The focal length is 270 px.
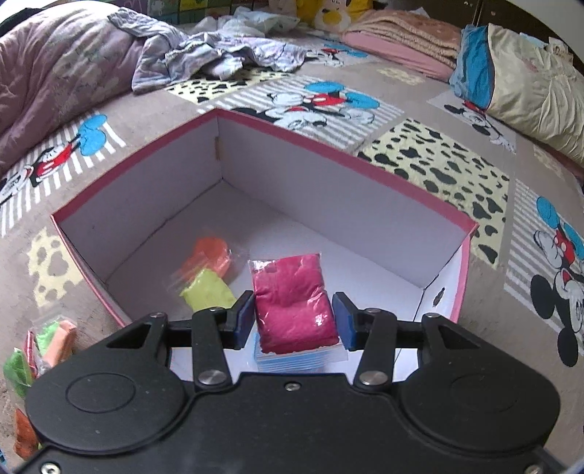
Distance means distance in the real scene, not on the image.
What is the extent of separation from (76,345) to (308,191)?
278 mm

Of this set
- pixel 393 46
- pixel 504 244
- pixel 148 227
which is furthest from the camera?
pixel 393 46

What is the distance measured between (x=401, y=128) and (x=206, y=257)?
17.42 inches

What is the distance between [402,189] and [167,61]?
72.3cm

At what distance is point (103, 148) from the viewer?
390 mm

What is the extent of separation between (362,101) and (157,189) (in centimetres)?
48.7

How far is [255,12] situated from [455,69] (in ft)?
3.004

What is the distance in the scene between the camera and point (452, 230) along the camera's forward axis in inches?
7.62

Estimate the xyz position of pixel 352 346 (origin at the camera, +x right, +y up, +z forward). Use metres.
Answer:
(0.021, -0.039, 0.089)

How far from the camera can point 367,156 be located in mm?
400

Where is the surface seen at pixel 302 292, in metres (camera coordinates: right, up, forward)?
(0.004, -0.027, 0.124)

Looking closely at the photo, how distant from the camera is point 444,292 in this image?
0.194 metres

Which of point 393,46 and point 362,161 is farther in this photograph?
point 393,46

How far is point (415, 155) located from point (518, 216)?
0.221 meters

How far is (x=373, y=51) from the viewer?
2.987 ft

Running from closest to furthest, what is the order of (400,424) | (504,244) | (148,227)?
(400,424)
(148,227)
(504,244)

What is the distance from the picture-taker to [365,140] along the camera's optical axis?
0.432 m

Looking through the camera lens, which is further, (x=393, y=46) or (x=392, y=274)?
(x=393, y=46)

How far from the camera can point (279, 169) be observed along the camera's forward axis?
0.266 metres

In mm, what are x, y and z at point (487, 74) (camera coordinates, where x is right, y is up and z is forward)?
(678, 561, 638)

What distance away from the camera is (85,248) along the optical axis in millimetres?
193

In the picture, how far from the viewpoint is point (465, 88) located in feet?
2.275

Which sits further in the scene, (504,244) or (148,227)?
(504,244)
